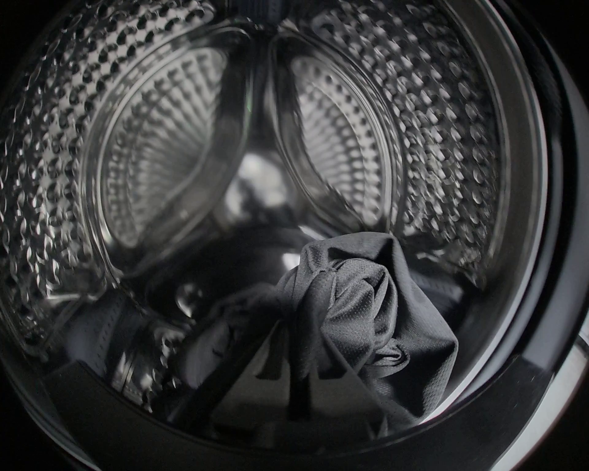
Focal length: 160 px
* **larger camera distance the spot at [377, 208] or the spot at [186, 147]:** The spot at [377, 208]
* **the spot at [227, 186] camera depth:** 154 mm
* **the spot at [246, 204] / the spot at [204, 204] distance:** 46 mm
